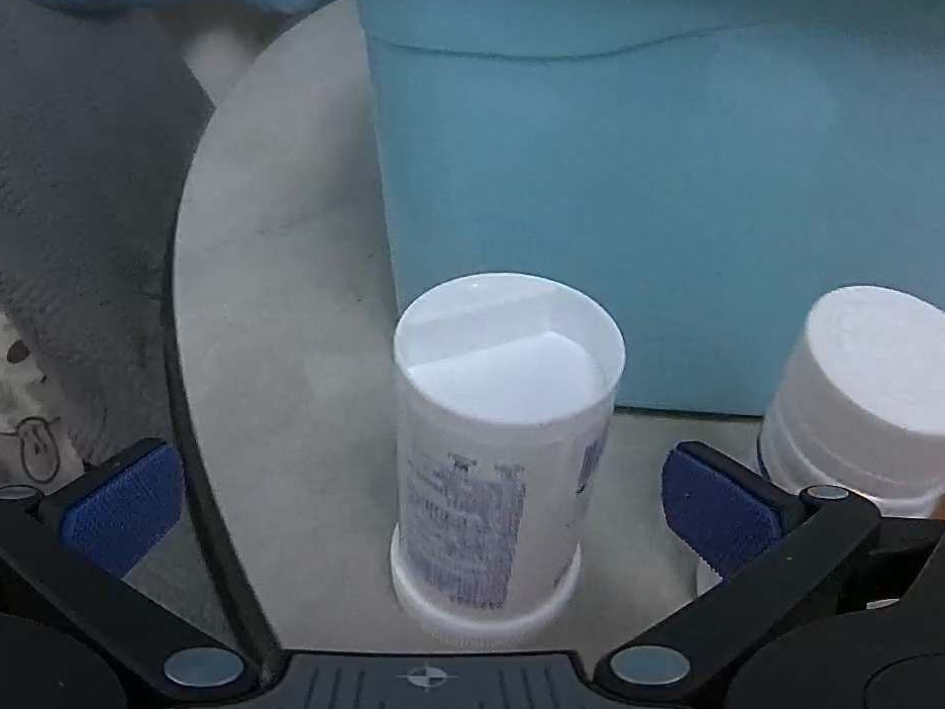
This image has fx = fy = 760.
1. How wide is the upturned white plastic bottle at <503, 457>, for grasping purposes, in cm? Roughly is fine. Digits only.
4
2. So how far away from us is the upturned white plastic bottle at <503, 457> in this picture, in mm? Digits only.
134
